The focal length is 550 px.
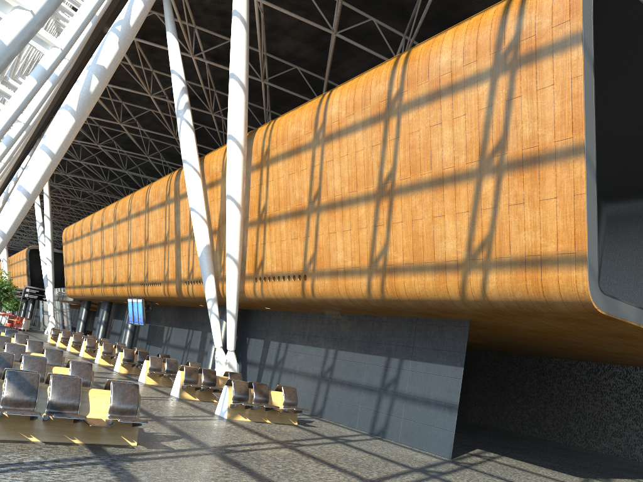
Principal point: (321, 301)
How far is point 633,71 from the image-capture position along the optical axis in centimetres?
1110

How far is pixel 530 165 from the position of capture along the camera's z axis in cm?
883

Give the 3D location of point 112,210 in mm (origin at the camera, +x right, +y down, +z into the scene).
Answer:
(-11097, -4813, 29423)

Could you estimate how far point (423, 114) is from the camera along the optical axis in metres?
10.7

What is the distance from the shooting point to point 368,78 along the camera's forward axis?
12.1 meters

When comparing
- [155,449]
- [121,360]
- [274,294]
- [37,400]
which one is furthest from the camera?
[121,360]

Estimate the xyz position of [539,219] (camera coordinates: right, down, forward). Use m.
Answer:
(3.44, -1.28, 8.76)

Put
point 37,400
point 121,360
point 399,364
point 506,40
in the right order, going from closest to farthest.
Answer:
1. point 37,400
2. point 506,40
3. point 399,364
4. point 121,360

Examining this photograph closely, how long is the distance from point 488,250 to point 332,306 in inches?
216

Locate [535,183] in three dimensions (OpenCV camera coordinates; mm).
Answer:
(3397, -1862, 8769)

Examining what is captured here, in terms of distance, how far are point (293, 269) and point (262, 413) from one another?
13.2 ft

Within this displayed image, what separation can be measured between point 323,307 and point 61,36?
10581 millimetres

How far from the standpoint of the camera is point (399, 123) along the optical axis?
11205 millimetres

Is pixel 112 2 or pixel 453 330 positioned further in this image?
pixel 112 2

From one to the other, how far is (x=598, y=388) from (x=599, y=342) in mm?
9171

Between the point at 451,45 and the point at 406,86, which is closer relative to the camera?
the point at 451,45

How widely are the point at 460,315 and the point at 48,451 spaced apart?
8.03 m

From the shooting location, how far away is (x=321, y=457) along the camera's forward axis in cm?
953

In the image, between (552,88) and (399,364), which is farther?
(399,364)

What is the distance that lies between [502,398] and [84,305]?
30.6m

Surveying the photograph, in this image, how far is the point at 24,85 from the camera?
196 inches

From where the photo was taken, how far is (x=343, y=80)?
3267cm

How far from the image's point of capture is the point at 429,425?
12.5 metres
